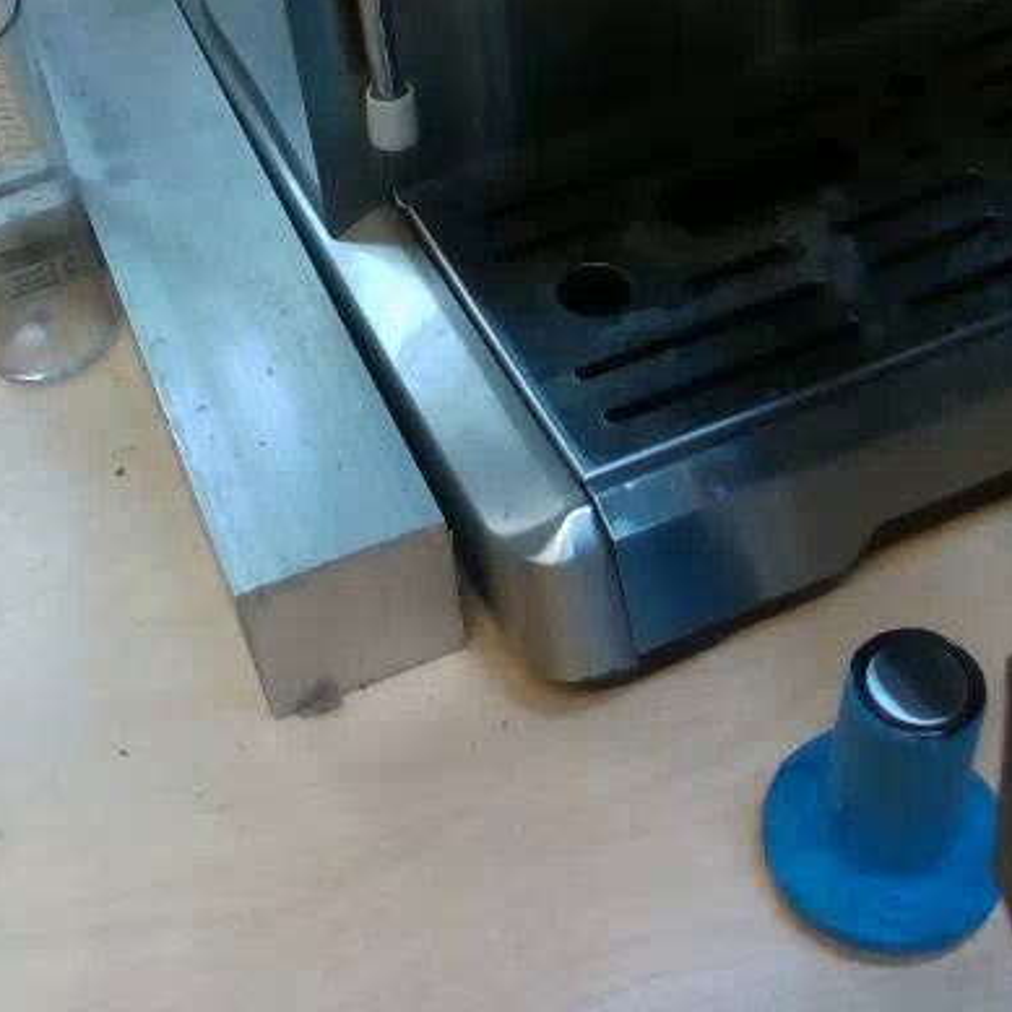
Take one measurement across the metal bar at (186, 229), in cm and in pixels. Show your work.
Real span: about 5.0 cm
Opposite edges: (106, 260), (277, 196)
Span in pixels = sqrt((277 - 106)^2 + (260 - 196)^2) = 183 px
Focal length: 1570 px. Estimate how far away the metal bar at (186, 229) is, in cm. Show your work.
Depth = focal length * real span / span in pixels = 1570 * 5.0 / 183 = 42.9 cm
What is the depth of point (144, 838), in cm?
36.8
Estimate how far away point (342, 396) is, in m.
0.38
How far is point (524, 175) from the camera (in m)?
0.42
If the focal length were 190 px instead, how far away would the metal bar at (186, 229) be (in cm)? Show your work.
Depth = focal length * real span / span in pixels = 190 * 5.0 / 183 = 5.2 cm
